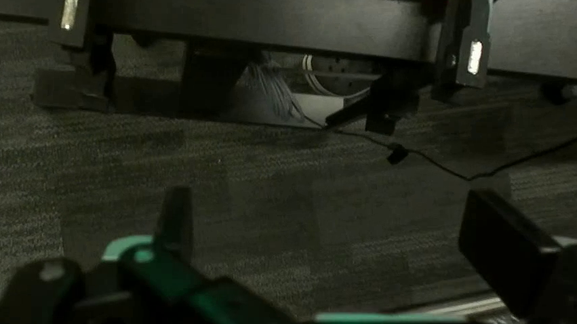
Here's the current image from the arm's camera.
Q: What is the direct line distance between the spot at (485, 206) and the spot at (129, 269), in inches? Round it. Answer in JSON.
A: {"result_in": 4}
Q: Can you measure the spot at (245, 231) to the spot at (281, 191), in inches? Round it. Answer in JSON.
A: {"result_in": 5}
Q: closer to camera: the spot at (281, 191) or the spot at (485, 206)? Answer in JSON.
A: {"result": "spot at (485, 206)"}
Q: distance camera the spot at (245, 231)
Measure in inches. Round it. Answer in JSON.
A: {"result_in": 46}
Q: camera to the spot at (352, 165) distance pls
Measure in inches. Round it. Answer in JSON.
A: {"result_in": 50}
